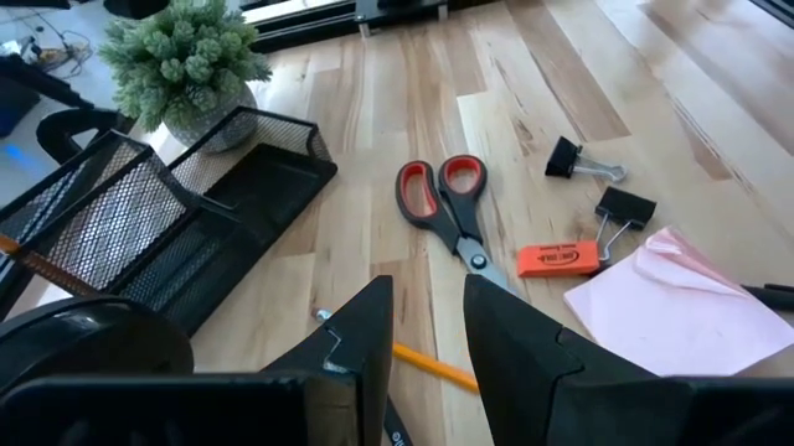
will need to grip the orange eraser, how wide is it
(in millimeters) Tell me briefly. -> 20mm
